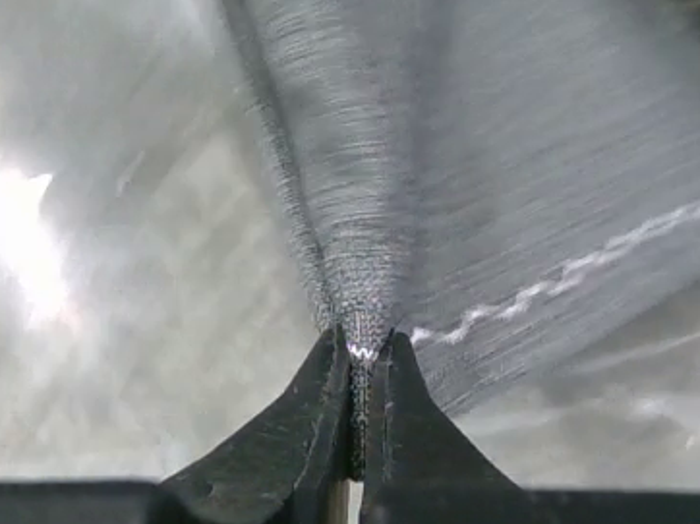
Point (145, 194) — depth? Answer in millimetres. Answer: Around 373 mm
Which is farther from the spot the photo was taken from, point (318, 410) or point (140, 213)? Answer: Point (140, 213)
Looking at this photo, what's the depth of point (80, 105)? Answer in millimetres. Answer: Around 376 mm
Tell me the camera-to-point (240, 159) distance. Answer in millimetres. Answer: Around 376 mm
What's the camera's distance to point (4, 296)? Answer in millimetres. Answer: Around 366 mm
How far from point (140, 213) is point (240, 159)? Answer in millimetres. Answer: Around 55 mm
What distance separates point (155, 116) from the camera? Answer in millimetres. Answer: Around 376 mm
